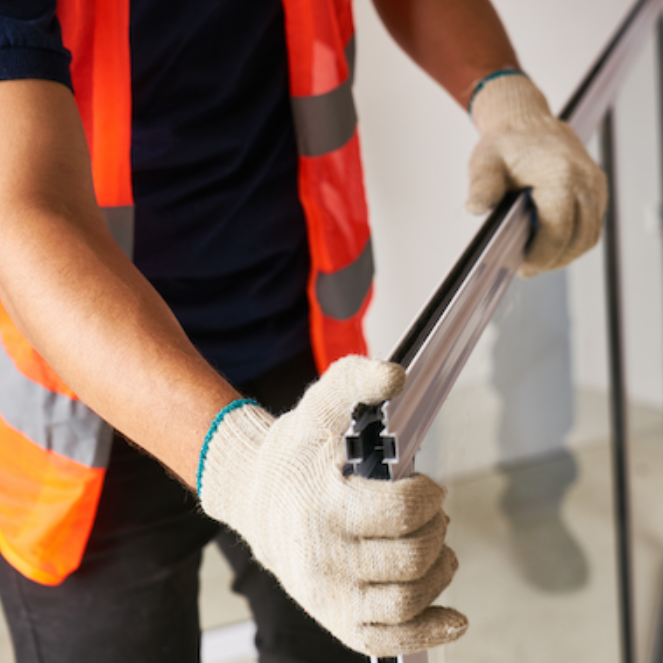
### the white knit glove seen at (334, 515), width
111 mm

### Work out how far the white knit glove seen at (334, 515) is from the camera's viewpoint.
740 mm

### hey which is further back, the aluminum frame profile seen at (481, 279) or the glove cuff seen at (230, 453)
The aluminum frame profile

